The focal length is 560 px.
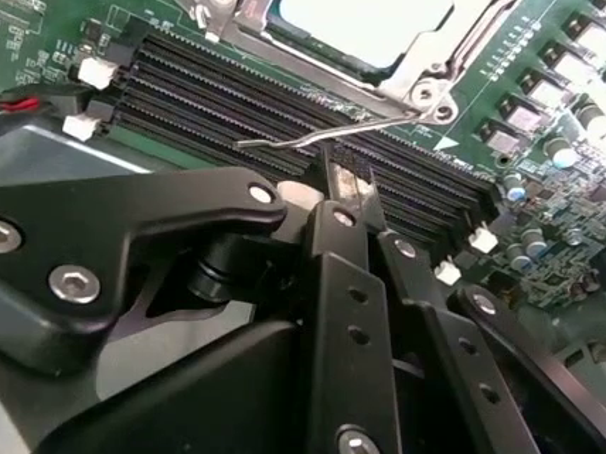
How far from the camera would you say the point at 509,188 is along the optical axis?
0.652ft

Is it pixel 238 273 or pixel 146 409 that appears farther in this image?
pixel 238 273

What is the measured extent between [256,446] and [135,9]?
0.453ft

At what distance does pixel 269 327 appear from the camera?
3.49 inches

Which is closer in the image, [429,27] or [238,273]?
[238,273]

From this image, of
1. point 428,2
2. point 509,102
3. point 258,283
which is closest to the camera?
point 258,283

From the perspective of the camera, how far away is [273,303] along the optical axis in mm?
112

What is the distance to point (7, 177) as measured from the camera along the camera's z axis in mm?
166

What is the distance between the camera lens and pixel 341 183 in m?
0.143

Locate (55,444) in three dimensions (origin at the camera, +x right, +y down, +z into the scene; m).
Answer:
(-0.026, 0.023, 0.057)

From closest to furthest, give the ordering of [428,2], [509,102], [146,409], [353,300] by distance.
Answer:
[146,409] < [353,300] < [428,2] < [509,102]

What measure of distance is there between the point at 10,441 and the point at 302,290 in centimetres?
5.0

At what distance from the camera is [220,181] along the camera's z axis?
0.362 feet

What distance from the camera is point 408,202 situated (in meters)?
0.208

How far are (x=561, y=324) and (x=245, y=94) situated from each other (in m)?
0.175

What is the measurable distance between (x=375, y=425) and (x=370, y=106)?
132 millimetres

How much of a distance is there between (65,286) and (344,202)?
7.8 centimetres

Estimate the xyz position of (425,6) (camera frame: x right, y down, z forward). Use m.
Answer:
(0.034, -0.062, 0.155)

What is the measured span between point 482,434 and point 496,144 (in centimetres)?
13.0

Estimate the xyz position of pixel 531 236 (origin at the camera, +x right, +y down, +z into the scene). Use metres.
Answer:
(0.089, 0.004, 0.219)

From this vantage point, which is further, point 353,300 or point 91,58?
point 91,58

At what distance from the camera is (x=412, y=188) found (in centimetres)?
20.2

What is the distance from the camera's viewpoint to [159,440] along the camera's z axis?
0.205ft
